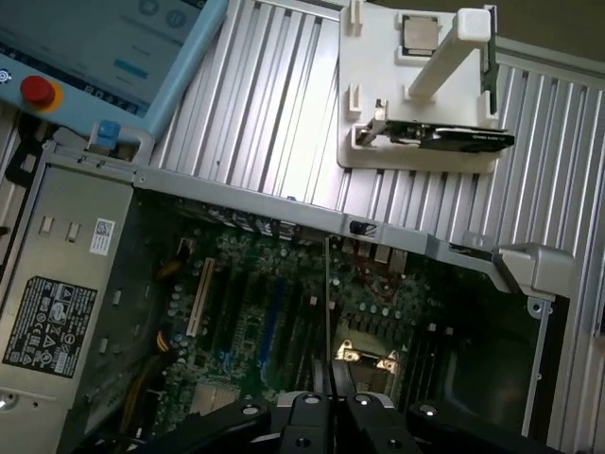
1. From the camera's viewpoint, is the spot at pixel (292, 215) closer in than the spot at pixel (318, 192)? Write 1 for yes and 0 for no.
1
